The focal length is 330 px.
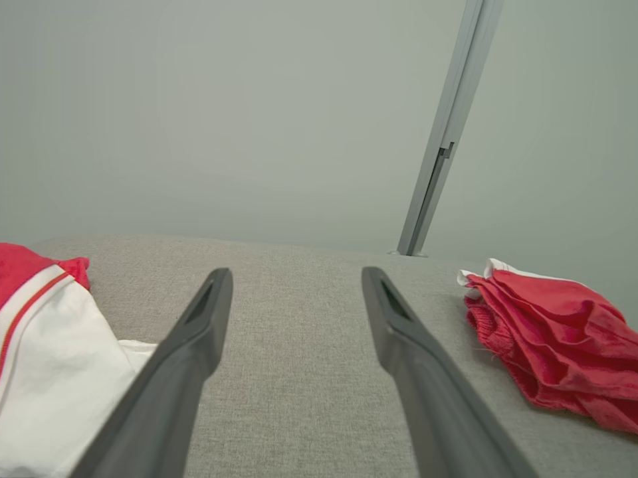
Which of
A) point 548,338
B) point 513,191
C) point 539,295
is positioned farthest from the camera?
point 513,191

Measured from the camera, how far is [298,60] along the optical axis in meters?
0.60

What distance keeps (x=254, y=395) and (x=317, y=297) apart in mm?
132

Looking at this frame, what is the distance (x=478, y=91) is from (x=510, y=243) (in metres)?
0.37

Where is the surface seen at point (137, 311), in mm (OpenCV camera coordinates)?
(-161, 64, 278)

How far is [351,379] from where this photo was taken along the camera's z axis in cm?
24.1

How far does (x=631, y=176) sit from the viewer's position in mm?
760

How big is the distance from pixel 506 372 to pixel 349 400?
0.465ft

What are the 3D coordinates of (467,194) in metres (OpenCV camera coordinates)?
(0.336, -0.099, 0.757)

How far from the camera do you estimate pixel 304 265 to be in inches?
15.89

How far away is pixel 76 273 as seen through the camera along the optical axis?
27.7cm

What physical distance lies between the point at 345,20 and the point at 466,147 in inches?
13.78

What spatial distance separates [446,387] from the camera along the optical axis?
6.5 cm

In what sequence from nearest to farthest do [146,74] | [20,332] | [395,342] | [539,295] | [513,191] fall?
[395,342] → [20,332] → [539,295] → [146,74] → [513,191]

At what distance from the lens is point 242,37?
57.8cm

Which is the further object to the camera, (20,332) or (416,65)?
(416,65)

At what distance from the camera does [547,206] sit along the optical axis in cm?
78.0

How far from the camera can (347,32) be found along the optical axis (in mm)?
592

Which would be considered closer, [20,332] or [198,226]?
[20,332]

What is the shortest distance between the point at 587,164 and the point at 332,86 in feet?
1.96

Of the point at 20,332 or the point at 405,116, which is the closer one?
the point at 20,332

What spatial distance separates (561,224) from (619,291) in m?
0.39

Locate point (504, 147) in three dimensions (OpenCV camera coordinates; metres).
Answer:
(0.395, -0.195, 0.716)
